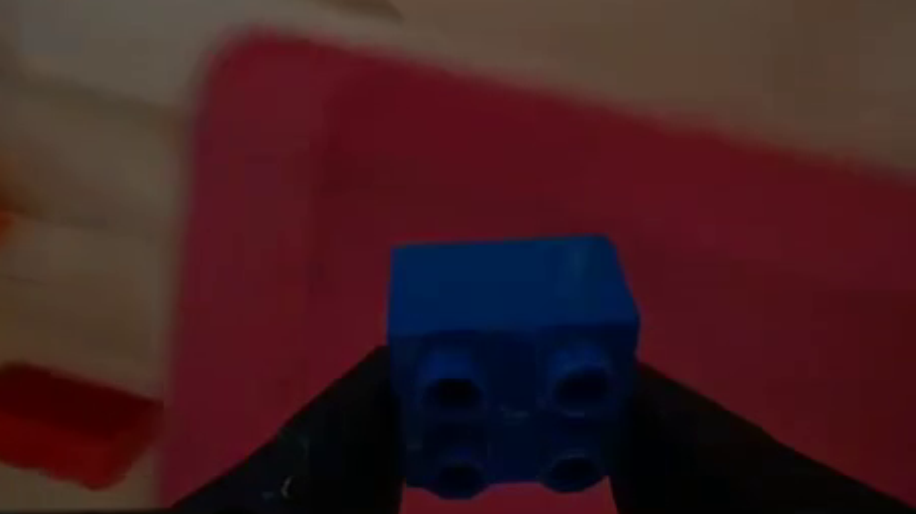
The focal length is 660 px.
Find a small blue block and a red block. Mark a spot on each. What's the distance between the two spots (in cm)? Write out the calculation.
Small blue block: pixel (512, 310), depth ≈ 8.4 cm
Red block: pixel (67, 427), depth ≈ 22.6 cm
Difference in the image plane ≈ 14.8 cm
Depth difference = 22.6 - 8.4 = 14.2 cm
Distance = √(difference in the image plane² + depth difference²) = √(14.8² + 14.2²) = 20.5 cm
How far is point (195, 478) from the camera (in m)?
0.260
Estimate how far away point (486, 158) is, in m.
0.208
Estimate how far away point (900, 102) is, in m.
0.186
